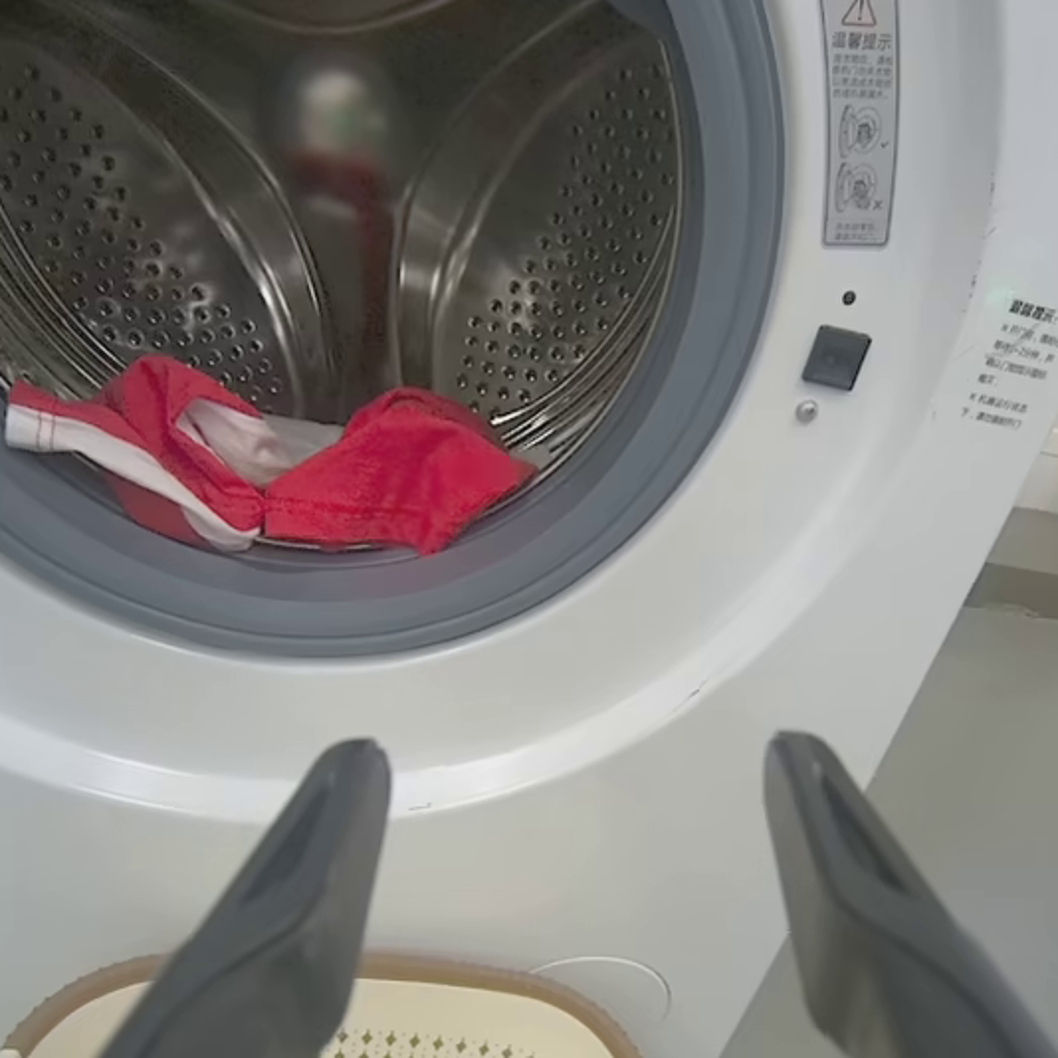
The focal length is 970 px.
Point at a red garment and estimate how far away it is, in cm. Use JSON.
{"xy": [419, 468], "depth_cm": 44.3}
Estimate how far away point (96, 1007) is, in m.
0.44
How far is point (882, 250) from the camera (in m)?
0.35
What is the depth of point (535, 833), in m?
0.46
